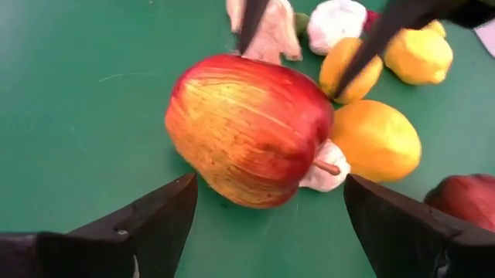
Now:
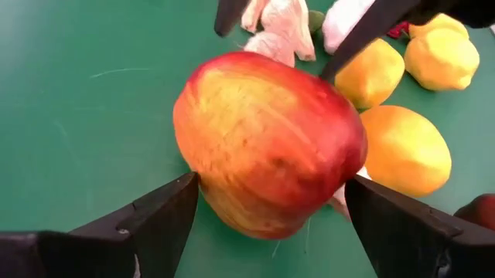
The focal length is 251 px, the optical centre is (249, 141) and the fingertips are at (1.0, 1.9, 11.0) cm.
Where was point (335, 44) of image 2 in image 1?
[320, 44]
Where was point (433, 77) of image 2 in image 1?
[411, 72]
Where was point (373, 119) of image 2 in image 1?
[351, 112]
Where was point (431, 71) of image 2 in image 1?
[409, 67]
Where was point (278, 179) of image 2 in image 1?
[269, 161]
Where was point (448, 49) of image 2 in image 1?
[423, 46]
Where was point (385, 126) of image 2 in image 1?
[362, 119]
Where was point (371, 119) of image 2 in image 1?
[350, 112]
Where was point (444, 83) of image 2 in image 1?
[421, 77]
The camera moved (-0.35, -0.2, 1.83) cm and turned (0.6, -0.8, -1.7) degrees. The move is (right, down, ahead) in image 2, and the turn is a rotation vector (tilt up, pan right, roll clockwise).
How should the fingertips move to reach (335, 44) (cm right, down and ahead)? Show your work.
Same point in image 1: (320, 44)
Lens distortion: small
With the camera's turn undone = (320, 44) rotated by (-0.6, 0.8, 1.7) degrees = (326, 49)
Shift in x = 326 − 335 = -9 px, too small to triangulate
Depth by eye ≈ 23.1 cm
Right of the camera = (x − centre x) × depth ÷ focal length = (335 − 249) × 23.1 ÷ 251 = 7.9 cm
Down from the camera = (y − centre y) × depth ÷ focal length = (44 − 141) × 23.1 ÷ 251 = -8.9 cm
From the fingertips = (right, down, depth) − fingertips = (7.9, -8.9, 23.1) − (1.0, 1.9, 11.0) = (6.9, -10.8, 12.1) cm
Between the fingers? no
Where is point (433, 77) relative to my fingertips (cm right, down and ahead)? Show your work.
Same point in image 1: (411, 72)
Lens distortion: small, but the shift is too small to rely on once the turn is undone
Depth by eye ≈ 24.4 cm
Right of the camera ≈ 18.1 cm
Down from the camera ≈ -6.3 cm
From the fingertips = (right, down, depth) − fingertips = (18.1, -6.3, 24.4) − (1.0, 1.9, 11.0) = (17.1, -8.2, 13.4) cm
Between the fingers? no
